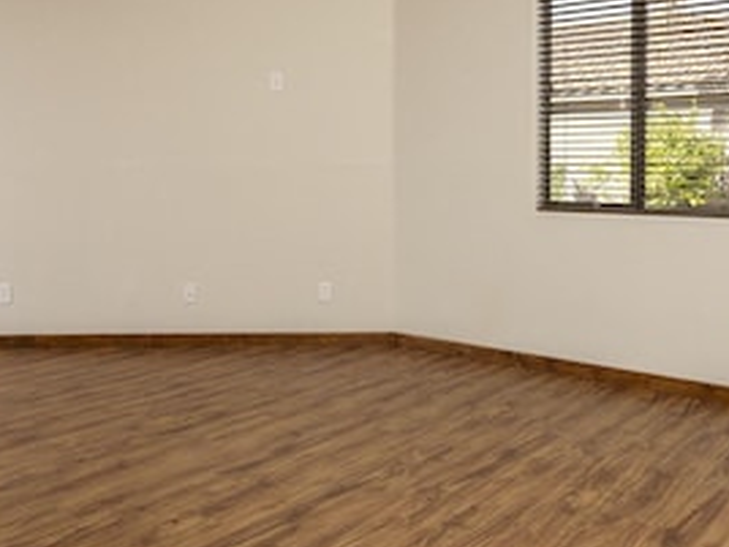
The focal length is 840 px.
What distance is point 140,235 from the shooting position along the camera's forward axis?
5468mm

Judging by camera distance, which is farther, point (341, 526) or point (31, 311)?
point (31, 311)

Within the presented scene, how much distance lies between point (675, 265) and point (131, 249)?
3255 millimetres

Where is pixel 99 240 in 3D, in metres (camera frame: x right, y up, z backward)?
(-1.79, 0.22, -5.43)

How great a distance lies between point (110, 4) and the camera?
5.24 meters

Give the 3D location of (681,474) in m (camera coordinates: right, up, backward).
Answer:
(1.19, -0.75, -3.61)

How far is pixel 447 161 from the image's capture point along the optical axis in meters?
5.48

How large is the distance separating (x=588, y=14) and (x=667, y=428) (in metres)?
2.30

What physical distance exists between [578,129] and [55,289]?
3447mm

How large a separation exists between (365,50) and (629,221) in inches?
77.2

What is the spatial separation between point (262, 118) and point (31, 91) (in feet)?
5.13

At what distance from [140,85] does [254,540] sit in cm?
349

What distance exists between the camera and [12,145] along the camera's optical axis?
207 inches

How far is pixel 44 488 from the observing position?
3.08m

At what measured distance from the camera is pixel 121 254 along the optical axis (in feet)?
17.9

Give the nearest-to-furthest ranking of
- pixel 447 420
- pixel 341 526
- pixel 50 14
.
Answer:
pixel 341 526 < pixel 447 420 < pixel 50 14

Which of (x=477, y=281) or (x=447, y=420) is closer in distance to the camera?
(x=447, y=420)

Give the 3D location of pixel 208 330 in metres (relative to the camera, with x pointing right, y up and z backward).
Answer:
(-1.07, -0.37, -5.61)

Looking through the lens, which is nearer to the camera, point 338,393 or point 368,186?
point 338,393

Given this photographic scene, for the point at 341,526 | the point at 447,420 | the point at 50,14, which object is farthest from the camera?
the point at 50,14

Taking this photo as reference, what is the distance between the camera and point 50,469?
10.7ft

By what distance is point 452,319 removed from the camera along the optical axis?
5.59 metres

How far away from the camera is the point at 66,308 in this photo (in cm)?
545
